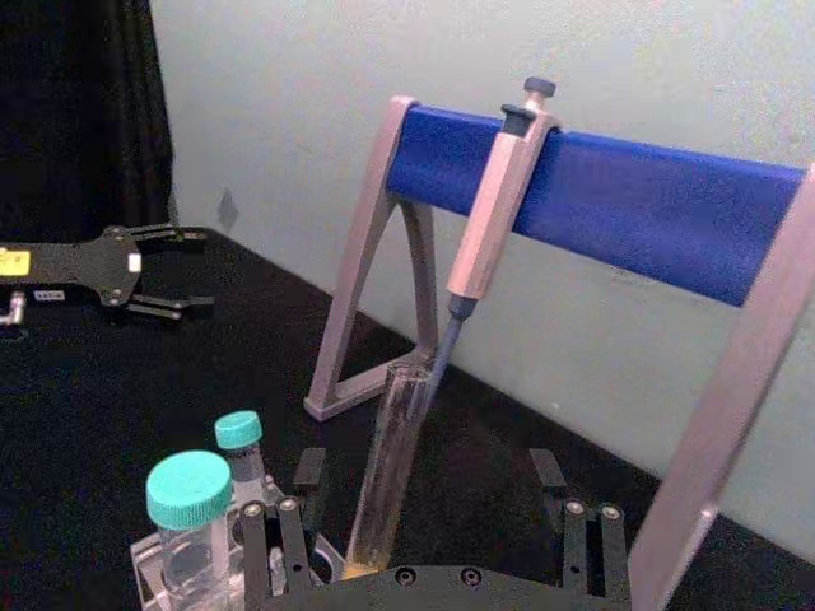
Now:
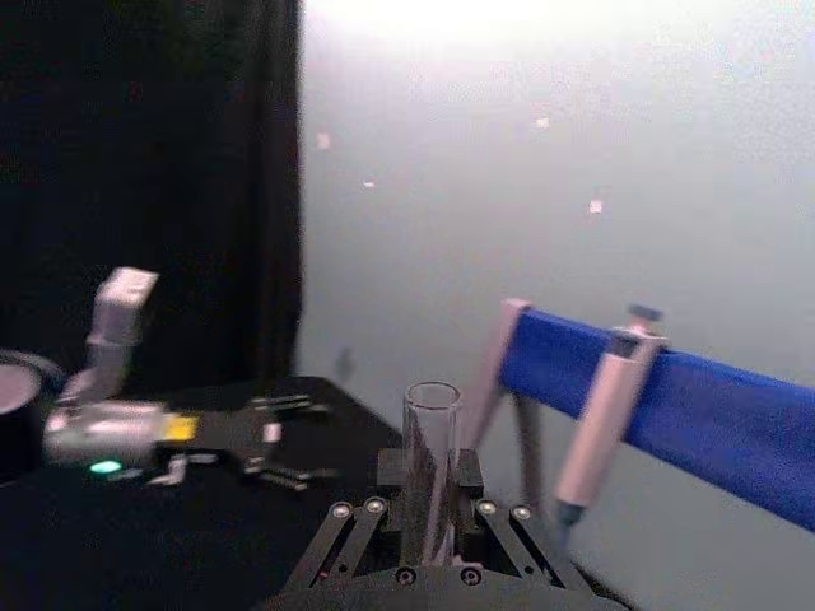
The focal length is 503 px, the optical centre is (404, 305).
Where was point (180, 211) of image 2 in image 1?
out of view
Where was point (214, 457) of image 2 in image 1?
[63, 293]
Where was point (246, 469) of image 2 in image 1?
[106, 301]
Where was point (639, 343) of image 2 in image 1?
[533, 119]
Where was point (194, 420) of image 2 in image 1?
[31, 254]
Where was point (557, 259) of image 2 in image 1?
[447, 59]
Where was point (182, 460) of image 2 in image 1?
[22, 299]
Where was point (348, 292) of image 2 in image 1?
[219, 125]
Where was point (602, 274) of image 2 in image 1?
[495, 72]
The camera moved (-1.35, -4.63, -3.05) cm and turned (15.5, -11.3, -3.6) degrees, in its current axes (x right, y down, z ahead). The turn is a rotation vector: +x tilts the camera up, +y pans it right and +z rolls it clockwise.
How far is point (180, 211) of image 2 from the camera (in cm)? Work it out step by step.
In image 1: out of view, so can't triangulate
Estimated depth ~ 95.3 cm
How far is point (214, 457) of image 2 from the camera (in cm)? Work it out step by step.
In image 1: (63, 293)
Lens distortion: small
With the camera's turn undone = (63, 293) rotated by (-15.5, 11.3, 3.6) degrees = (184, 409)
Disparity in y = 409 - 457 = -48 px
Pixels from centre = 409 - 305 = 104 px
Depth = (focal length * move down - pixels from centre * move ahead) / disparity = (503 * (-4.63) - 104 * (-3.05)) / (-48) = (-2328.89 - (-317.2)) / (-48) = -2011.69 / (-48) = 41.9 cm
